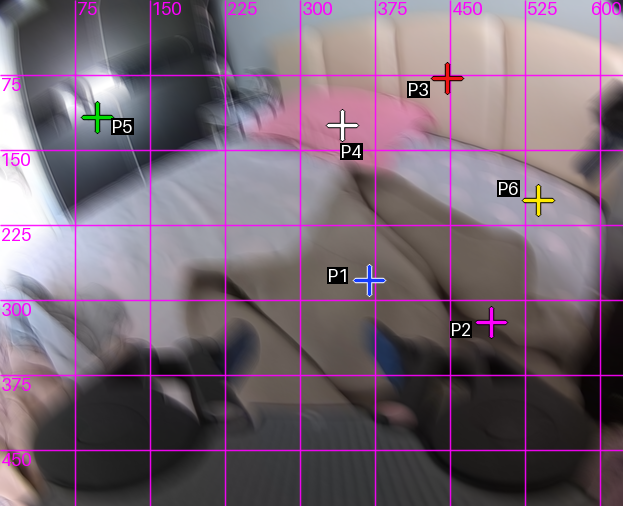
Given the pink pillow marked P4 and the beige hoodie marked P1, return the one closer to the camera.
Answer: the beige hoodie
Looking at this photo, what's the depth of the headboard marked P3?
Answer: roughly 33.9 inches
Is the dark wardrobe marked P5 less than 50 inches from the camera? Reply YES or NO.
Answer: NO
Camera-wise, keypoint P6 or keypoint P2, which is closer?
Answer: keypoint P2
